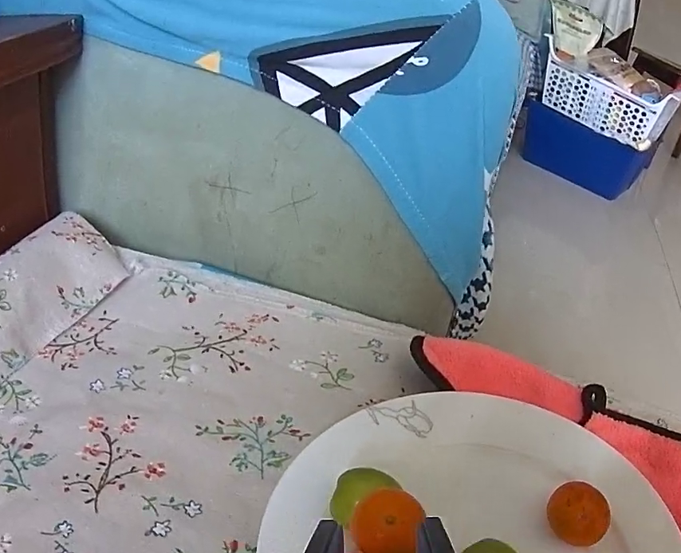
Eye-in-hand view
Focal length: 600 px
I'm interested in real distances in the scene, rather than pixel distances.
<question>Find the distance between the spot at pixel (356, 283) and the spot at pixel (349, 95). A rough figure will do. Answer in a sentence.</question>
<answer>The real-world distance between the spot at pixel (356, 283) and the spot at pixel (349, 95) is approximately 129 millimetres.</answer>
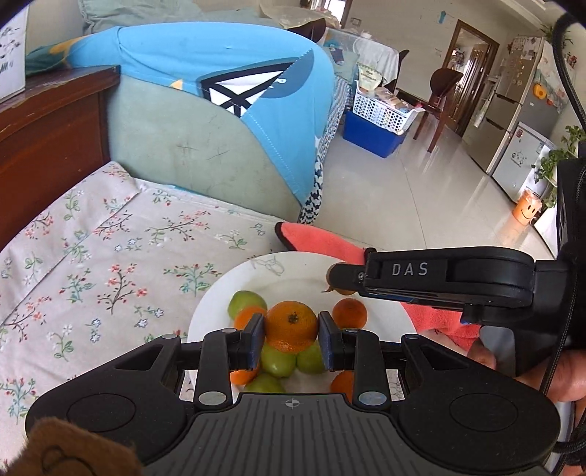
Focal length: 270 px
<question>Find the distance between the spot at pixel (207, 193) and the spot at pixel (360, 110). A rough figure will do. Answer in a sentence.</question>
<answer>The real-world distance between the spot at pixel (207, 193) and the spot at pixel (360, 110) is approximately 1481 millimetres.</answer>
